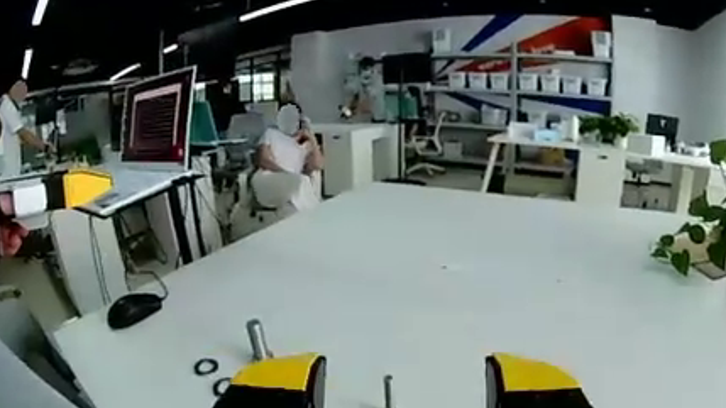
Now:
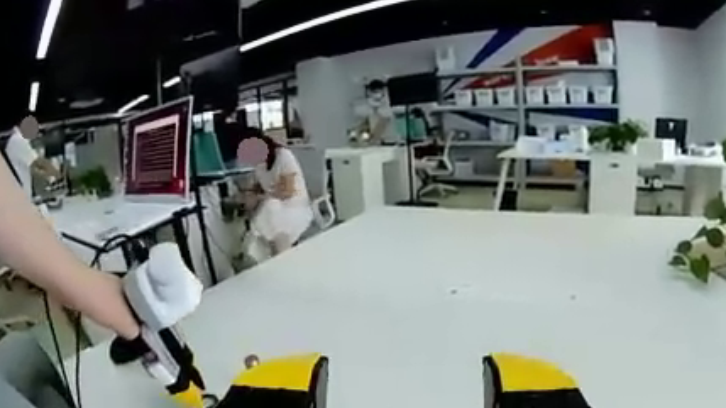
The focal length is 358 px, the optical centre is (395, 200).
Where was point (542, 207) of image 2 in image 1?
[529, 192]
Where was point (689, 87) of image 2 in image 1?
[683, 86]
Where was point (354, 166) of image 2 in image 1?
[344, 142]
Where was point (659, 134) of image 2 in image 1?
[649, 130]
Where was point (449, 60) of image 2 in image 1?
[445, 41]
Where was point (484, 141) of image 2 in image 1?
[475, 124]
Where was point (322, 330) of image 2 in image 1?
[316, 304]
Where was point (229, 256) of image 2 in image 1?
[220, 225]
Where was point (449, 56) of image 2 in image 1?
[445, 38]
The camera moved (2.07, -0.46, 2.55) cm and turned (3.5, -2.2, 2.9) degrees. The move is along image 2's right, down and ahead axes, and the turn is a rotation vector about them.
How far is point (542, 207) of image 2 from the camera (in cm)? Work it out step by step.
Same point in image 1: (529, 192)
Lens distortion: too large to triangulate
Estimated depth ~ 404.6 cm
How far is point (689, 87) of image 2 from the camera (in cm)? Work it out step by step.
Same point in image 1: (683, 86)
Lens distortion: too large to triangulate
Estimated depth ~ 394.0 cm
